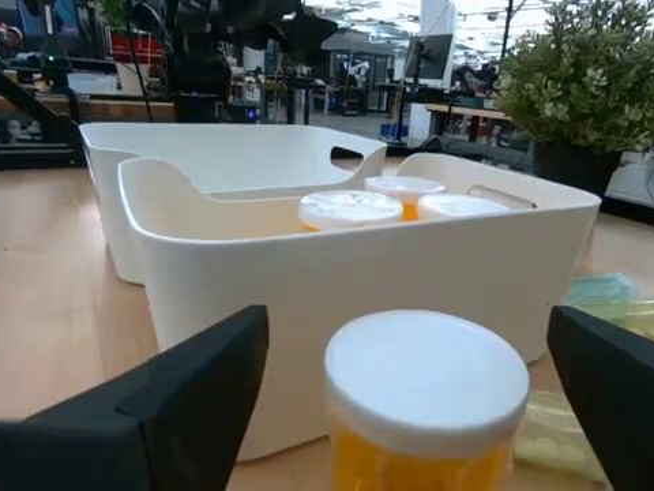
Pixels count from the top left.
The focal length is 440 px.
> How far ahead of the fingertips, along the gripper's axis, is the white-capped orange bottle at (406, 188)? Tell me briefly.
I'd say 13.5 centimetres.
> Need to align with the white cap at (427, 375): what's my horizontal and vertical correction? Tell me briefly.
Translate 0.1 centimetres to the right and 0.2 centimetres down.
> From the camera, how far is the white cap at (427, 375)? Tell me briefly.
It's 9.3 centimetres away.
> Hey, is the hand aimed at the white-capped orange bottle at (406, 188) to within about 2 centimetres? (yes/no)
yes
